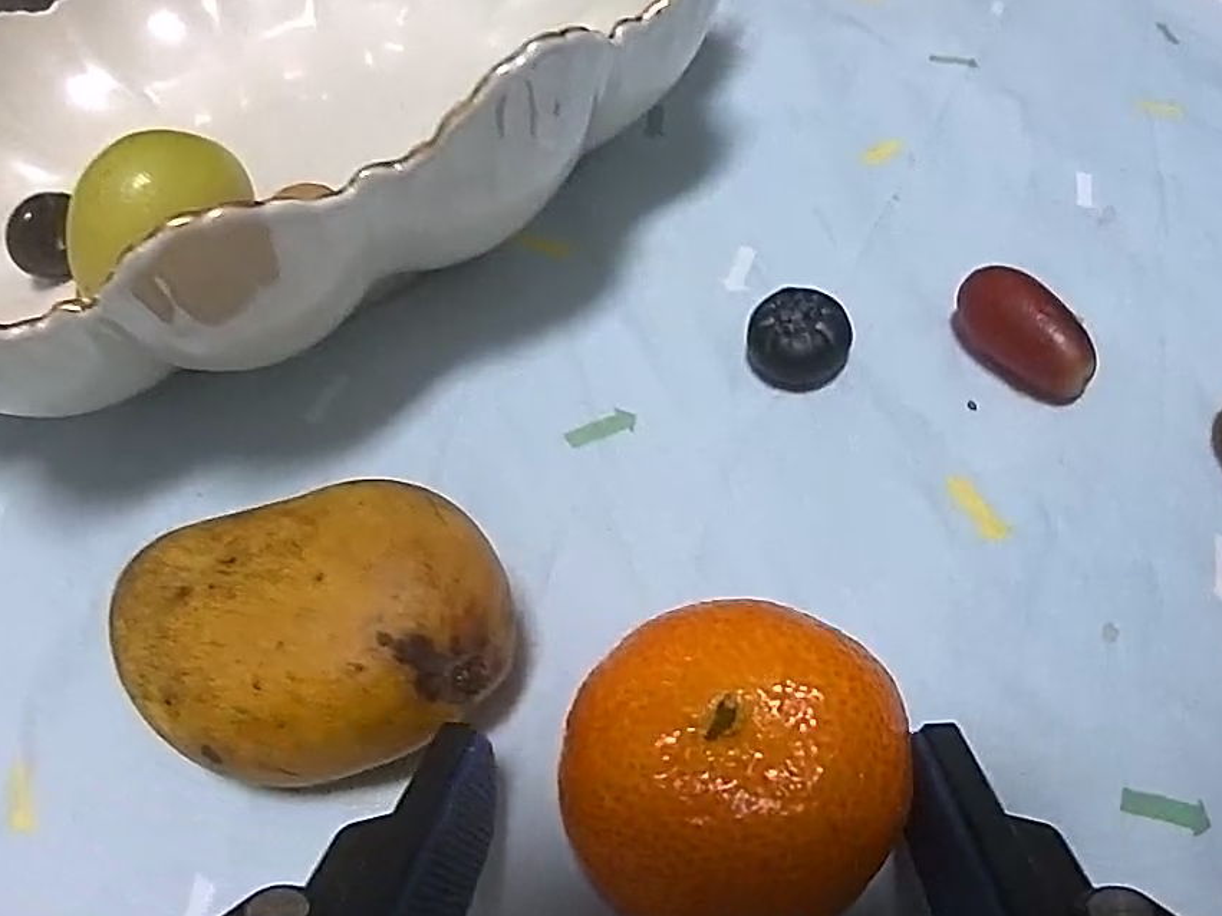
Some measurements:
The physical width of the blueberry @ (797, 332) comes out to 2.1 centimeters.
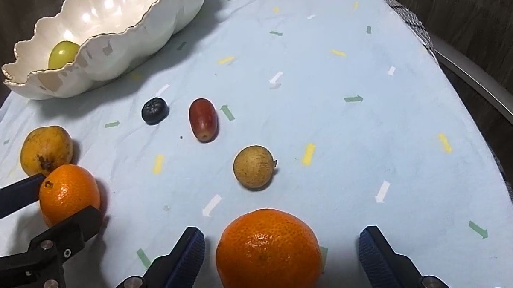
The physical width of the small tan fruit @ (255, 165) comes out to 2.2 centimeters.
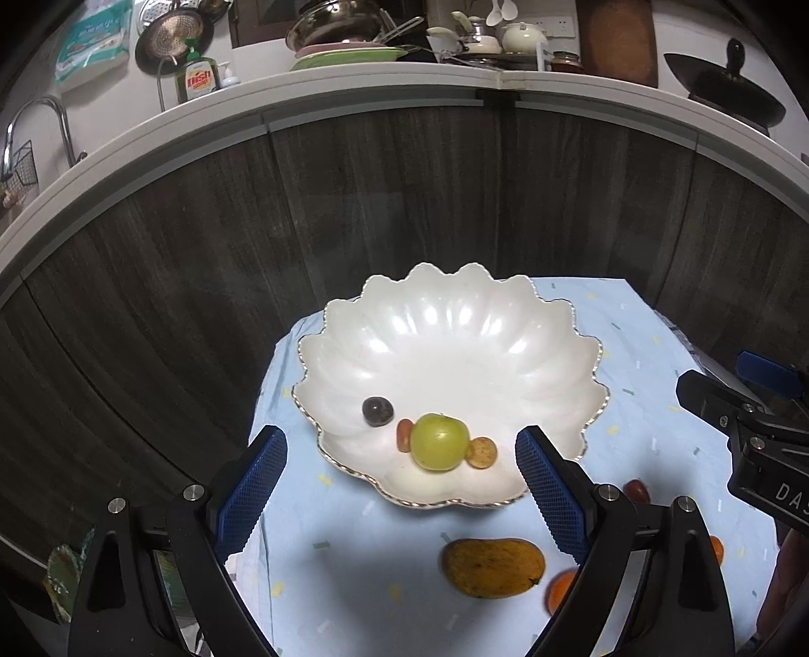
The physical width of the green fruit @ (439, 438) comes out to 4.5 centimeters.
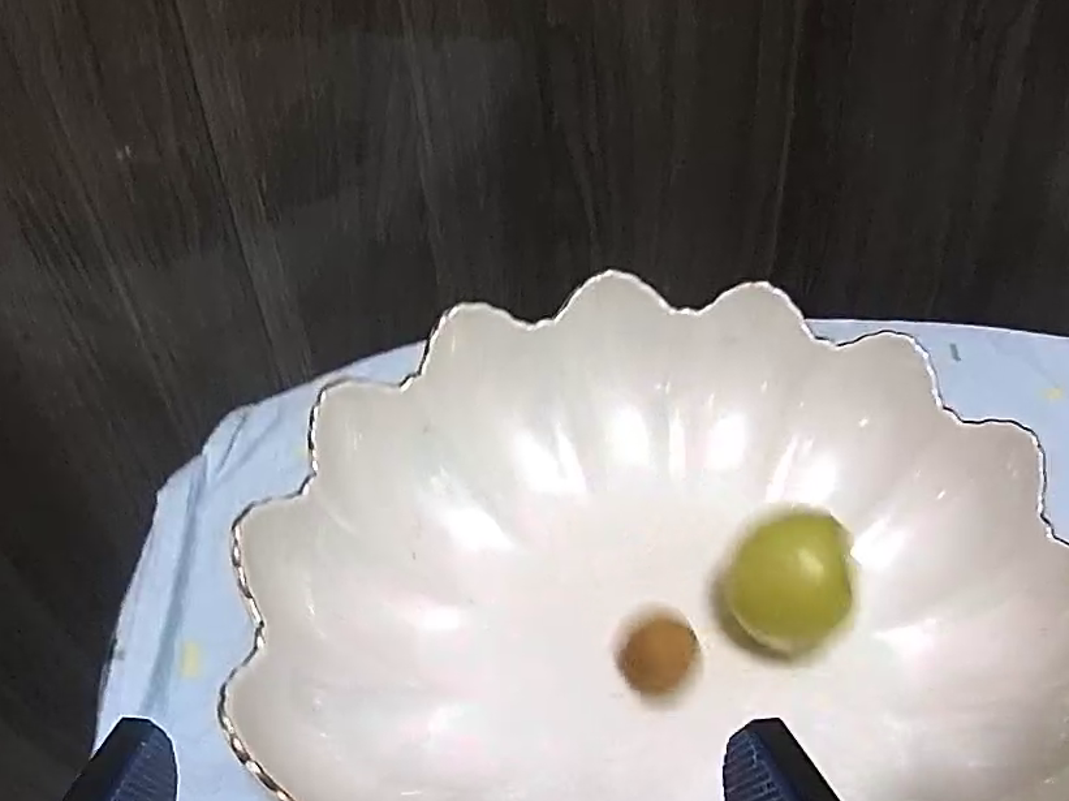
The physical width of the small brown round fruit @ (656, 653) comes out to 2.8 centimeters.
